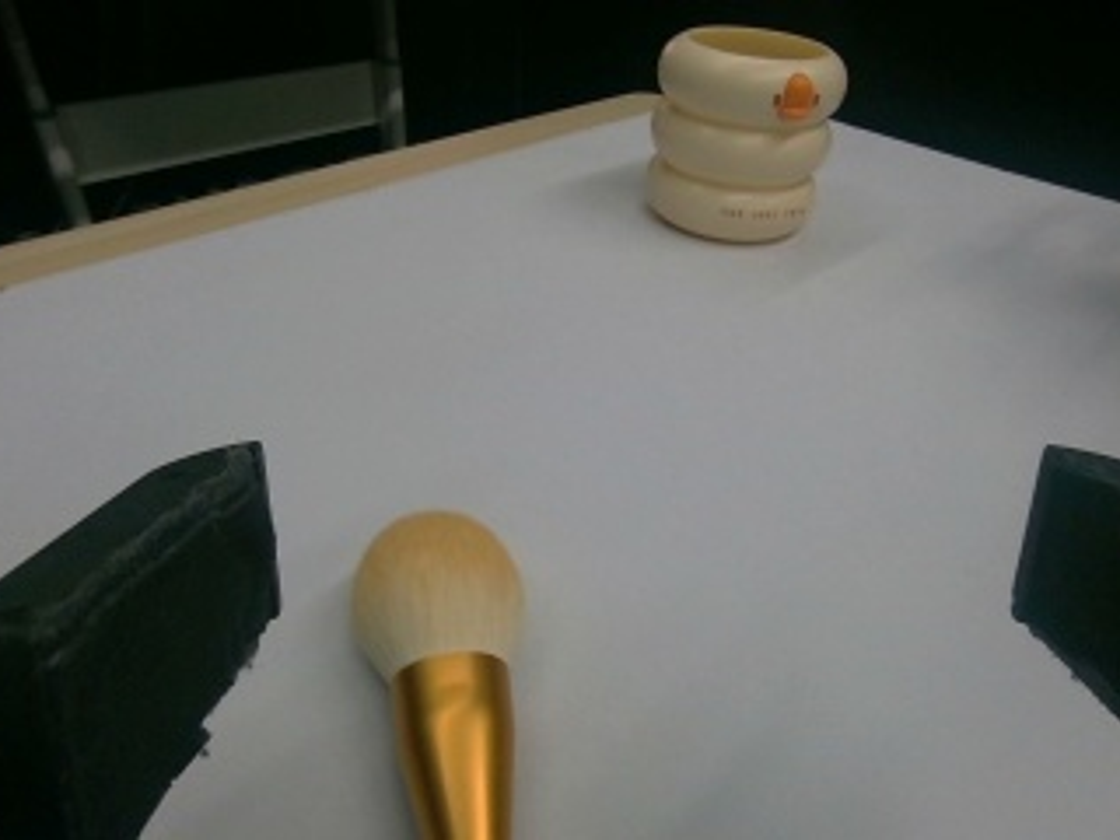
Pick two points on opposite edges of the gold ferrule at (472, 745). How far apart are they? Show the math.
Physical size: about 2.6 cm
Edges: (400, 745), (512, 745)
Apparent size = 512 - 400 = 112 px
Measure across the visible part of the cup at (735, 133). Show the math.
Physical size: about 9.8 cm
Edges: (651, 123), (828, 145)
Apparent size = sqrt((828 - 651)^2 + (145 - 123)^2) = 178 px
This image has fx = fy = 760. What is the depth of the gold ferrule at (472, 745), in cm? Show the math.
Distance = focal length * physical size / apparent size = 760 * 2.6 / 112 = 17.6 cm
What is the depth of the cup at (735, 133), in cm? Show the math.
Distance = focal length * physical size / apparent size = 760 * 9.8 / 178 = 41.8 cm
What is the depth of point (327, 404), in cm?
30.0
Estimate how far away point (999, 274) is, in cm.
43.2
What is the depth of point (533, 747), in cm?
19.6
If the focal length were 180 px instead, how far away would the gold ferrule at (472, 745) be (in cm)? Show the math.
Distance = focal length * physical size / apparent size = 180 * 2.6 / 112 = 4.2 cm
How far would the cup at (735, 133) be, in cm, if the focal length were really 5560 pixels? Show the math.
Distance = focal length * physical size / apparent size = 5560 * 9.8 / 178 = 306.1 cm
